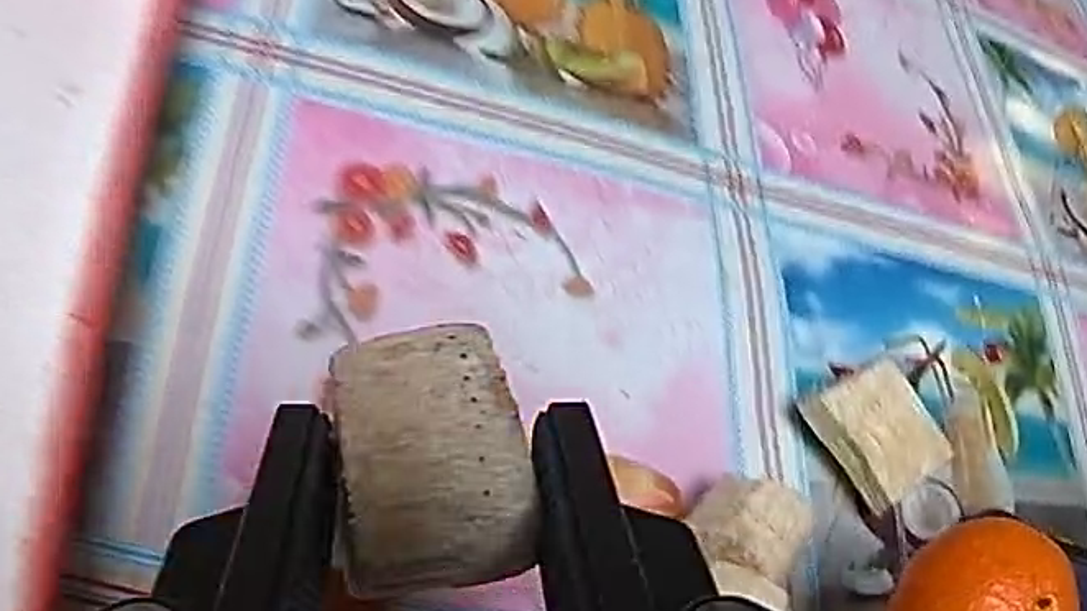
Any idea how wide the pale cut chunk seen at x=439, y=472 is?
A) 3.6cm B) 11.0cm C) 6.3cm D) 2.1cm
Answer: D)
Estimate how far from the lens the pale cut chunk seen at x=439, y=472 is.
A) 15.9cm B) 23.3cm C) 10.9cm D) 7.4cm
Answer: C)
